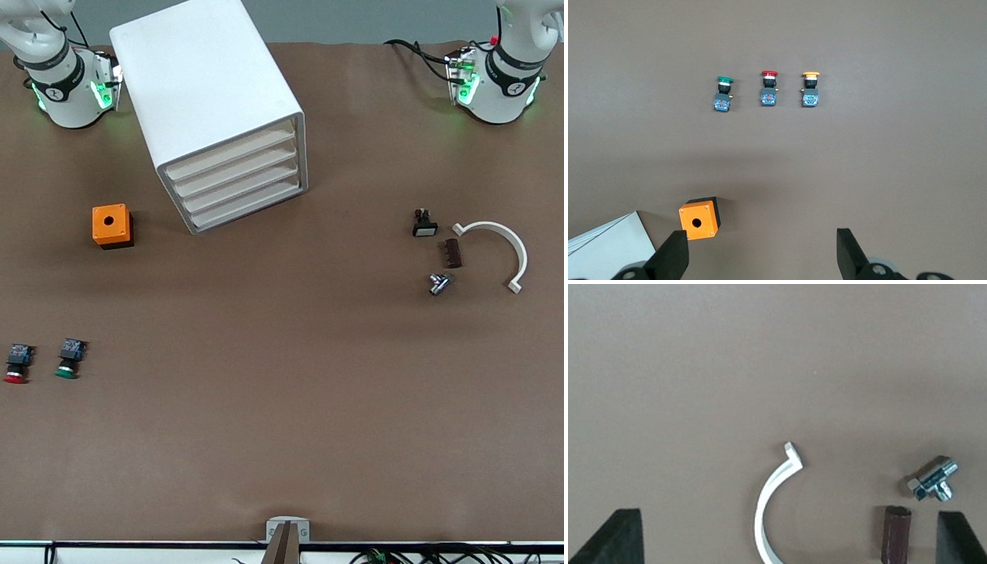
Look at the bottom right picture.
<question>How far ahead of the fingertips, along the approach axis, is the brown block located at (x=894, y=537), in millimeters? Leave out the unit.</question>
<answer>372</answer>
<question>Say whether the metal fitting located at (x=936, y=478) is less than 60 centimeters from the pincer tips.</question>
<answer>yes</answer>
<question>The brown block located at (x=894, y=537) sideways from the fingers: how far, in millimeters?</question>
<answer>91 right</answer>
